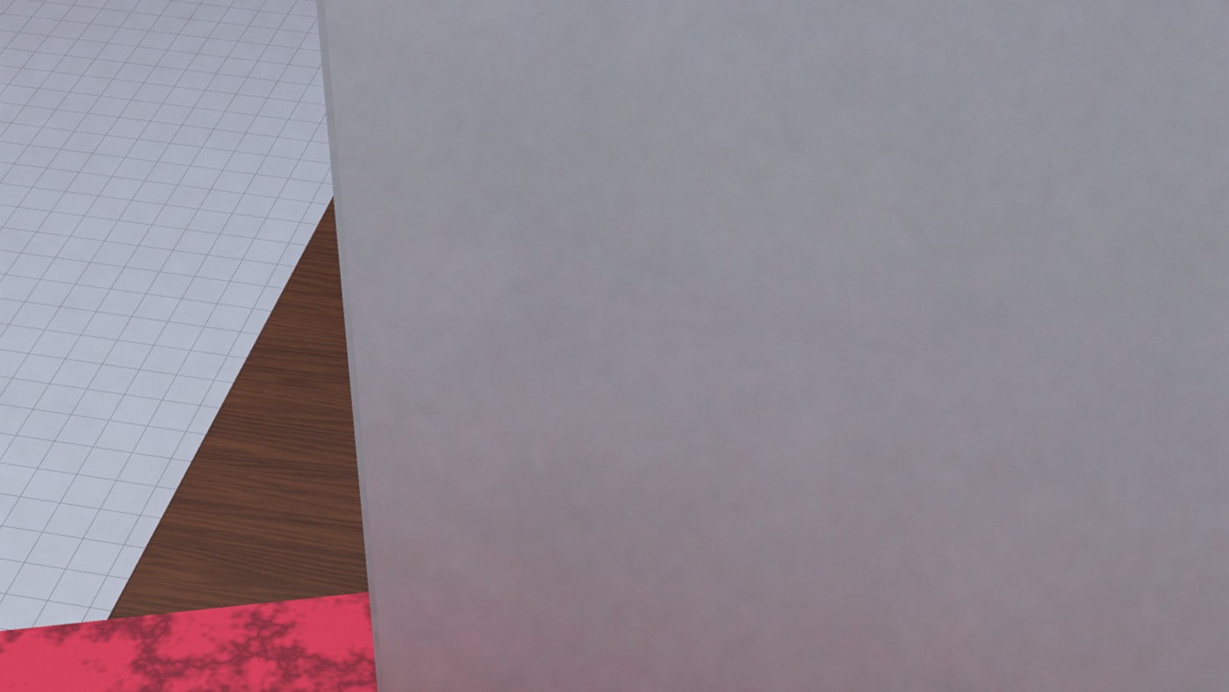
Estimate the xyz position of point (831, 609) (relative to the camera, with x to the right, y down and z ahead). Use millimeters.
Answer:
(76, 92, 688)

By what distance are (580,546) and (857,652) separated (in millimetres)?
106

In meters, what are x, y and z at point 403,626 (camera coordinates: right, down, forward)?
(-0.078, 0.104, 0.727)

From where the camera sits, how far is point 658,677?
2.373ft

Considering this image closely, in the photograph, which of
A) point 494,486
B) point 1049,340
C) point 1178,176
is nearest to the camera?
point 1178,176

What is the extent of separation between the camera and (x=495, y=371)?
0.642 m

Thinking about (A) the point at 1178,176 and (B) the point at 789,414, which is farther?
(B) the point at 789,414

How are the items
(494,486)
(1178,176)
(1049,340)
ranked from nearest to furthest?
(1178,176)
(1049,340)
(494,486)

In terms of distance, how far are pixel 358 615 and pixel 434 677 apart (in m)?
0.107

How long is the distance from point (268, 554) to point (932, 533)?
33.5cm

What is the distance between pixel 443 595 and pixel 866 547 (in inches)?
6.13

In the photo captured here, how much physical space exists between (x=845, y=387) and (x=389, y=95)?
170 mm

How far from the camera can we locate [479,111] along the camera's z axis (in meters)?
0.579

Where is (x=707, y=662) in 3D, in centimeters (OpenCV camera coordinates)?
(3.4, 11.5, 71.4)

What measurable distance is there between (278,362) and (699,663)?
33.9cm

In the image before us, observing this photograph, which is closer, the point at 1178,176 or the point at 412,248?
the point at 1178,176

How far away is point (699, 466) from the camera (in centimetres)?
65.4

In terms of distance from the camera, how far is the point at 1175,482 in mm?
628

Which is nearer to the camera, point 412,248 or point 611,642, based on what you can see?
point 412,248

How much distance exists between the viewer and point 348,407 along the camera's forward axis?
0.945m

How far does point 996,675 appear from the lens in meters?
0.696

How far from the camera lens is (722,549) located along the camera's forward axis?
67.7 centimetres

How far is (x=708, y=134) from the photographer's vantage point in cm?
57.2
